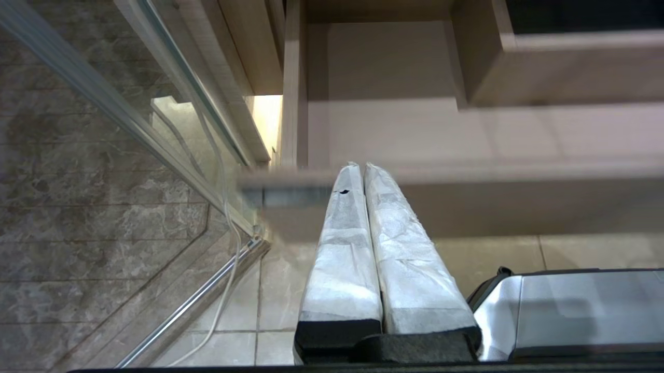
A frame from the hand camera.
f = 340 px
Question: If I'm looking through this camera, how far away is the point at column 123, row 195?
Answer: Roughly 681 mm from the viewpoint.

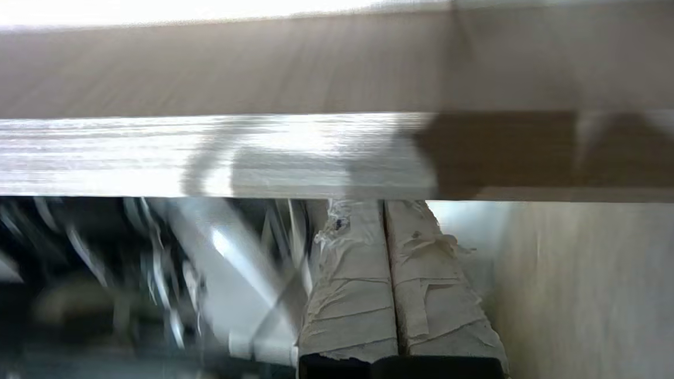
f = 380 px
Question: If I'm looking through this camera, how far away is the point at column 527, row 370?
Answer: Roughly 617 mm from the viewpoint.

